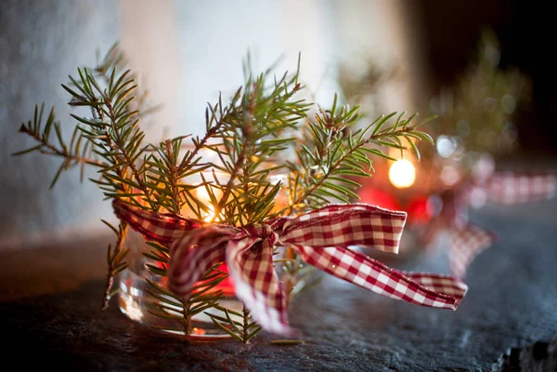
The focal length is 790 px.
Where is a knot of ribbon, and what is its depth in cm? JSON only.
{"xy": [307, 241], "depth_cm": 34.4}
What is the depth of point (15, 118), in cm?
46.0
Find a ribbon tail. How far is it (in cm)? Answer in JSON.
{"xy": [387, 277], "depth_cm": 35.0}
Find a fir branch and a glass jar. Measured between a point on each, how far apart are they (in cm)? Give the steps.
Fir branch: at (341, 155), depth ~ 35.1 cm
Glass jar: at (161, 302), depth ~ 37.3 cm
Difference across the image ~ 10.8 cm
Depth difference = 37.3 - 35.1 = 2.2 cm
Total distance = sqrt(difference across the image**2 + depth difference**2) = sqrt(10.8**2 + 2.2**2) = 11.0 cm
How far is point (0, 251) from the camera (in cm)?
46.5
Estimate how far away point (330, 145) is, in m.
0.347
